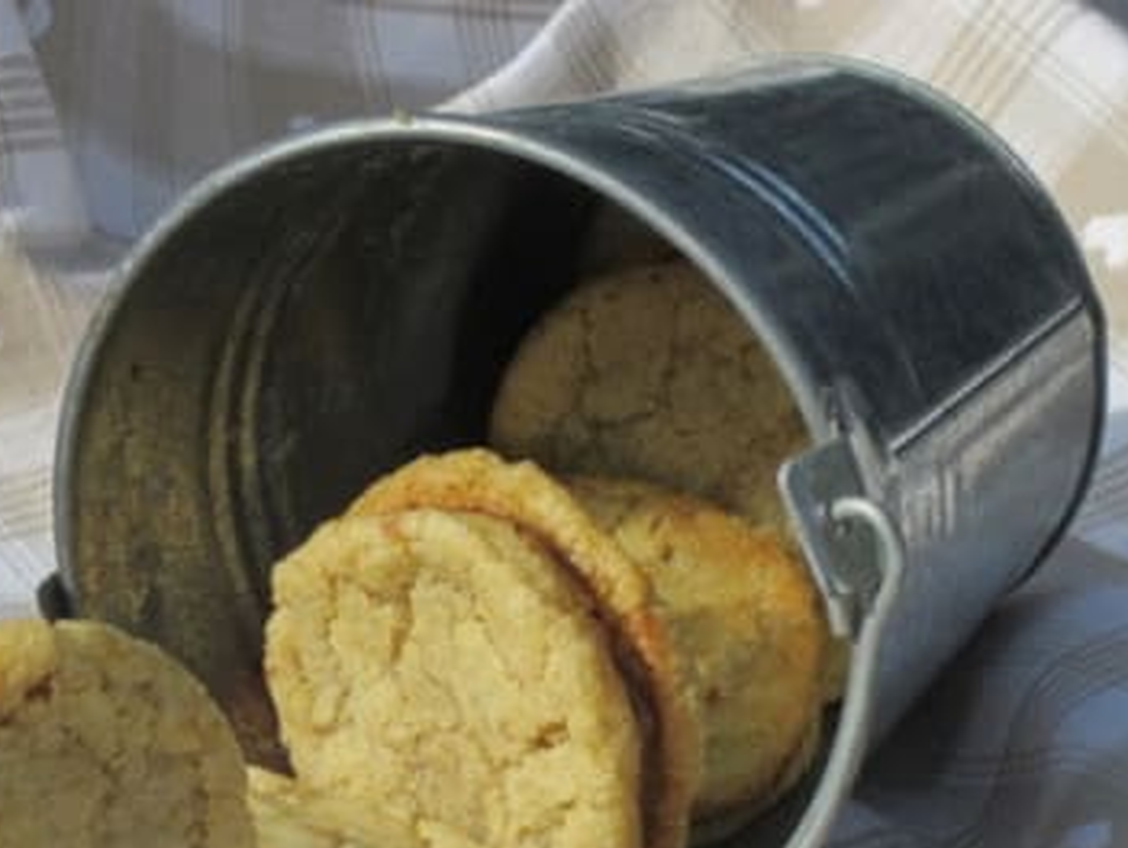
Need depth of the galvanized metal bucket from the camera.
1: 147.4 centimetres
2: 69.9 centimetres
2: 69.9 centimetres
